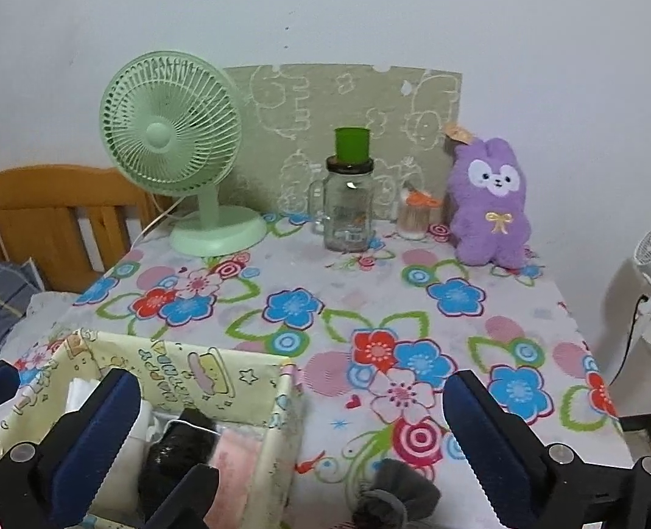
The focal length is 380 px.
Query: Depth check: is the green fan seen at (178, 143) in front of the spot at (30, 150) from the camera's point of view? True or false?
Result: true
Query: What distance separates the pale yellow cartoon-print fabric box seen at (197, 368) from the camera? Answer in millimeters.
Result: Close to 265 millimeters.
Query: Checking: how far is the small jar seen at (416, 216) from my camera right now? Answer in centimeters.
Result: Somewhere near 61 centimeters.
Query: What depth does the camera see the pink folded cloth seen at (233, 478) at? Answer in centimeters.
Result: Around 23 centimeters.
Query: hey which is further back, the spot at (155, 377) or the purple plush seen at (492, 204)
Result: The purple plush seen at (492, 204).
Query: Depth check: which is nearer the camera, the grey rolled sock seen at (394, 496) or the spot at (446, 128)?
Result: The grey rolled sock seen at (394, 496) is nearer.
